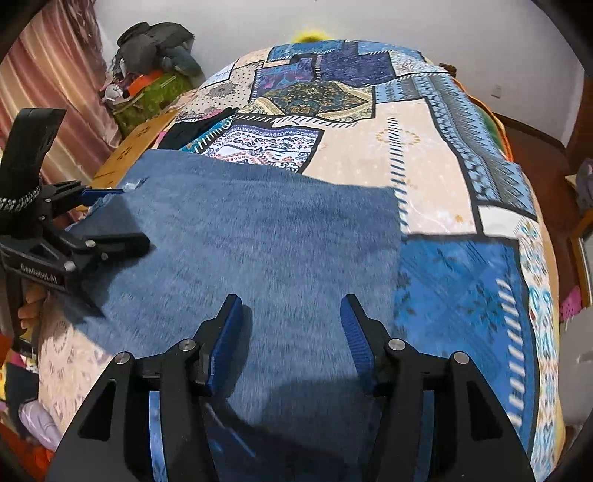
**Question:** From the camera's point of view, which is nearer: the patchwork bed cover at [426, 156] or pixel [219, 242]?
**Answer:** Pixel [219, 242].

